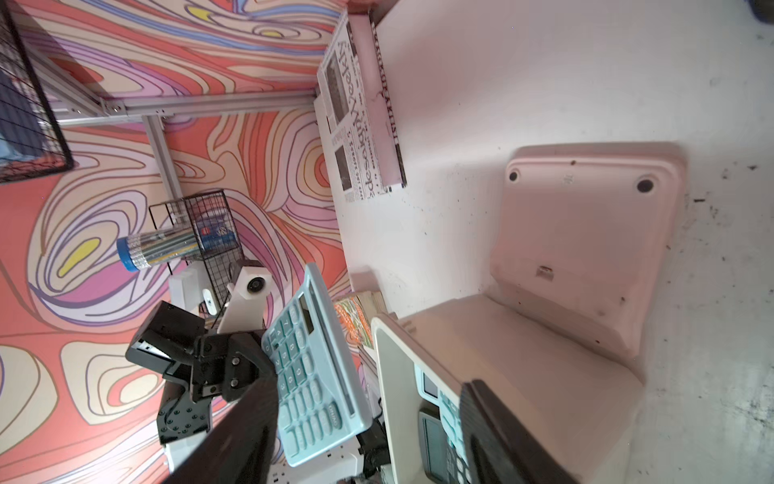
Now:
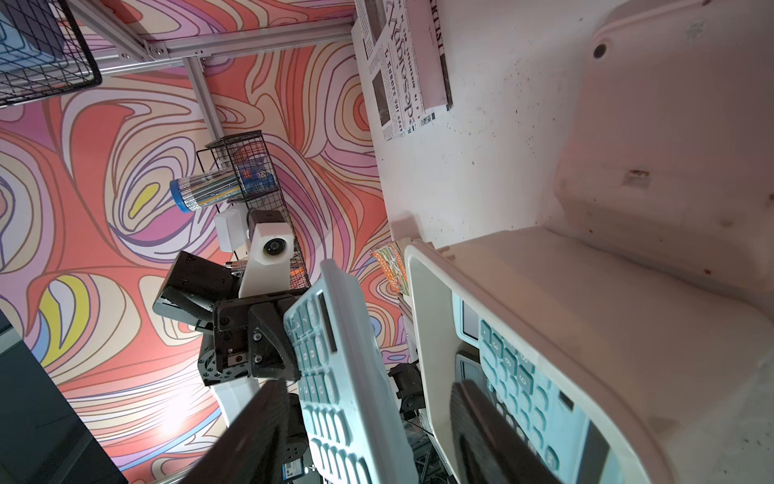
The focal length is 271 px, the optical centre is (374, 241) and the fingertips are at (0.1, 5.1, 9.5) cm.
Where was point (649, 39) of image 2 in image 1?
[543, 177]
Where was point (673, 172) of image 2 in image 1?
[568, 271]
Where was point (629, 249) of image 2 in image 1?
[548, 320]
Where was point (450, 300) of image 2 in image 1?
[412, 366]
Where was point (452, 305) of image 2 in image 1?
[414, 368]
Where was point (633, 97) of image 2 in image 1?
[538, 214]
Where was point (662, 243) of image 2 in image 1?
[567, 319]
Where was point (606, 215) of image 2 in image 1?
[528, 295]
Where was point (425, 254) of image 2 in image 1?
[390, 327]
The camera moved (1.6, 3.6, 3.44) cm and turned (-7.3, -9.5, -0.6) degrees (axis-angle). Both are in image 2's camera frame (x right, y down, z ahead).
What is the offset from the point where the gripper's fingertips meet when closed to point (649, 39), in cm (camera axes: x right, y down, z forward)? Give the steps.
Same point in image 1: (543, 177)
Lens distortion: small, but non-square pixels can throw off triangulation
Depth by eye ≈ 16.2 cm
Right of the camera ≈ 16.5 cm
Down from the camera ≈ -11.3 cm
From the fingertips = (right, down, depth) − fingertips = (16.5, -11.3, 16.2) − (0.1, 5.1, 9.5) = (16.4, -16.4, 6.7) cm
Between the fingers? no
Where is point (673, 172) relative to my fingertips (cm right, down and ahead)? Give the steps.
Same point in image 1: (568, 271)
Lens distortion: small, but non-square pixels can throw off triangulation
Depth by eye ≈ 15.6 cm
Right of the camera ≈ 17.3 cm
Down from the camera ≈ -3.7 cm
From the fingertips = (right, down, depth) − fingertips = (17.3, -3.7, 15.6) − (0.1, 5.1, 9.5) = (17.2, -8.8, 6.1) cm
Between the fingers? no
